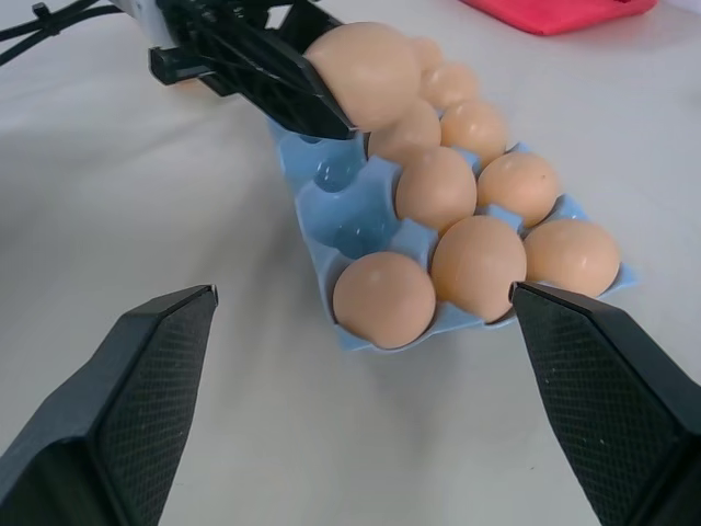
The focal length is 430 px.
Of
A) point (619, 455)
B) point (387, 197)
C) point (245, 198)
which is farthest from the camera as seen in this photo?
point (245, 198)

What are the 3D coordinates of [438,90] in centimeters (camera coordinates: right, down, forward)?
(4.7, -8.6, 21.4)

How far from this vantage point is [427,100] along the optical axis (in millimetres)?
215

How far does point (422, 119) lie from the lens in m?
0.178

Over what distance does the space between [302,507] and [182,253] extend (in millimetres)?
120

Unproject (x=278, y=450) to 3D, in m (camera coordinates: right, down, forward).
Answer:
(-0.021, 0.060, 0.137)

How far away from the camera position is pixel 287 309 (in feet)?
0.572

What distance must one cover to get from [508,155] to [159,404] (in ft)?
0.513

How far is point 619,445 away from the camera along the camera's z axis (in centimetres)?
6.5

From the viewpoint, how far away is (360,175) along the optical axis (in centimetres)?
17.1

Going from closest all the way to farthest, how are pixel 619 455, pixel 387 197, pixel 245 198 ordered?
pixel 619 455
pixel 387 197
pixel 245 198

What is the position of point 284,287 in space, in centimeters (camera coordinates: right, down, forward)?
(-2.5, 1.0, 18.2)

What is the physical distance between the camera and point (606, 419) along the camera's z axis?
0.068m

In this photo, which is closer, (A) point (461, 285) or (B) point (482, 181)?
(A) point (461, 285)

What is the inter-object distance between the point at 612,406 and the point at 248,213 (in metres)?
0.177

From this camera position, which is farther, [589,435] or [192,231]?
[192,231]

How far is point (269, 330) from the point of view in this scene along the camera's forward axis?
0.167 metres

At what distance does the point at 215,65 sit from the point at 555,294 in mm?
150

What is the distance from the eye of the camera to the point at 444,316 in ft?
0.438

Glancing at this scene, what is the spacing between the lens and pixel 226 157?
24.2 centimetres

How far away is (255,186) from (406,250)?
10.8 cm

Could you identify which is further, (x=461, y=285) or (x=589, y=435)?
(x=461, y=285)

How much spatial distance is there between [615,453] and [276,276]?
14.2cm
